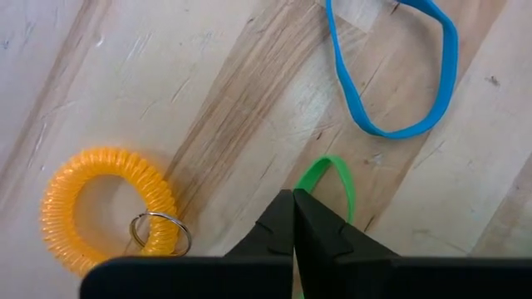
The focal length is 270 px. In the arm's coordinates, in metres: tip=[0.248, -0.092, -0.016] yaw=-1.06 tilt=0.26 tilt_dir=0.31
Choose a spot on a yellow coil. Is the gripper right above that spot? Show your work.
Yellow coil: pixel (98, 161)
Spot straight below the gripper: (292, 198)
Offset right in the picture ≈ -0.073 m
Offset up in the picture ≈ 0.017 m
Picture right, in the arm's axes = (cos(yaw), sin(yaw)) = (cos(-1.06), sin(-1.06)) = (0.489, -0.872)
Picture up, in the arm's axes = (-sin(yaw), cos(yaw)) = (0.872, 0.489)
Move = offset right × picture right + offset up × picture up = -0.073 × (0.489, -0.872) + 0.017 × (0.872, 0.489) = (-0.021, 0.072) m
Target = tip + move = (0.248, -0.092) + (-0.021, 0.072) = (0.227, -0.020) m
Distance to move = √((-0.021)² + 0.072²) = 0.075 m
Lined up (within 0.02 m)? 0.075 ≥ 0.02, so no
